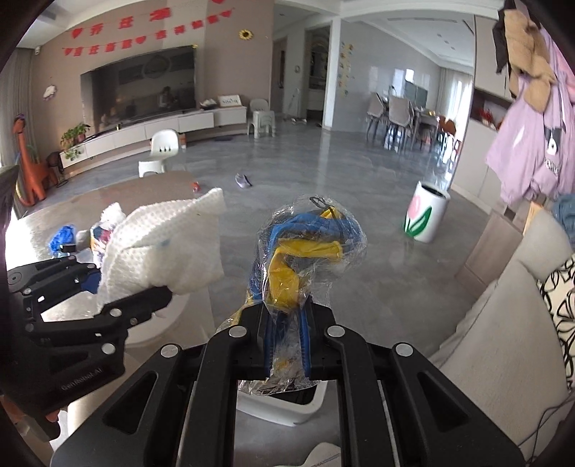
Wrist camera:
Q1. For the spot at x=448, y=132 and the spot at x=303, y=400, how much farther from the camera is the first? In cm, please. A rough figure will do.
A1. 313

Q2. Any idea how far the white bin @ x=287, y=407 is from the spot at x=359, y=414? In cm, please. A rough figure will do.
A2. 30

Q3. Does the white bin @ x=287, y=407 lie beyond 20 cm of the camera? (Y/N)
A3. Y.

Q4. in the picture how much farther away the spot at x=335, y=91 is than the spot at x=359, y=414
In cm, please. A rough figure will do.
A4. 302

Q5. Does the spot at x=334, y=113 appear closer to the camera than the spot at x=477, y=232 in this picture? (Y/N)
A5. N.

